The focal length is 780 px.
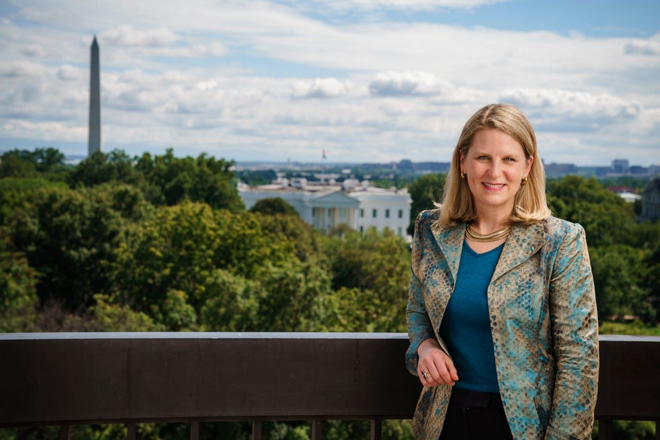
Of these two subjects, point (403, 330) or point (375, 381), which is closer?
point (375, 381)

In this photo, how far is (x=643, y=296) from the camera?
1844 inches

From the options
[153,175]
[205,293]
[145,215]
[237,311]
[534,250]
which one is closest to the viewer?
[534,250]

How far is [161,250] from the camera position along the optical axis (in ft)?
113

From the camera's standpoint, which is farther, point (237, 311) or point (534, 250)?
point (237, 311)

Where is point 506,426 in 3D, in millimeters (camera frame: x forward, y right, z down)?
(2178, 494, 577)

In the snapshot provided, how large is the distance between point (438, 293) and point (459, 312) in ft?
0.27

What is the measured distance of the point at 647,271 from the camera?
4850 cm

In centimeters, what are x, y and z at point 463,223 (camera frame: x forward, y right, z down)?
(235, 40, 1)

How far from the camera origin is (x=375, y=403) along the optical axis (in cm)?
258

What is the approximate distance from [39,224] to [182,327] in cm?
1516

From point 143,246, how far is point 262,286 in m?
11.3

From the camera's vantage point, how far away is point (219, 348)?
2520mm

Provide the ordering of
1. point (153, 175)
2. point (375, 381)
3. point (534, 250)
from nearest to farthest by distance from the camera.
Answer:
point (534, 250), point (375, 381), point (153, 175)

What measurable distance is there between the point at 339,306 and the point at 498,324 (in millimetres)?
28659

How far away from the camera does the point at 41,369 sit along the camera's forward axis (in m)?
2.48

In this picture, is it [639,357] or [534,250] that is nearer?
[534,250]

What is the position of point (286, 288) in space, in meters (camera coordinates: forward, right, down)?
(25.30, -1.41, 2.23)

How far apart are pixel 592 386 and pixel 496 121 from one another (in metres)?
0.77

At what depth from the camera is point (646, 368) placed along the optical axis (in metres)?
2.62

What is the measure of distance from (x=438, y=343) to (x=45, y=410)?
4.15 feet

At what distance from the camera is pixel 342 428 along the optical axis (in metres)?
22.3

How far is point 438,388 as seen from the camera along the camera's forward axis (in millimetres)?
2305
